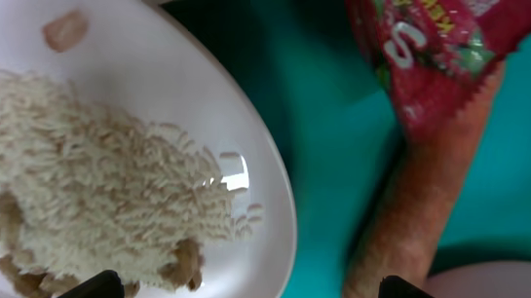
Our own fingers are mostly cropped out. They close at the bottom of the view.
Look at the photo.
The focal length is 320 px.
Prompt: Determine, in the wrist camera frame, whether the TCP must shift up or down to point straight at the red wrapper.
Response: up

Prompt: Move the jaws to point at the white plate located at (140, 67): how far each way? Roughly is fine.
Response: left: 0.03 metres; up: 0.06 metres

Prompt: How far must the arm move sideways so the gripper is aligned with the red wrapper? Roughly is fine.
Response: right: 0.04 metres

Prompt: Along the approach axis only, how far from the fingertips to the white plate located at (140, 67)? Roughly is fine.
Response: 0.03 metres

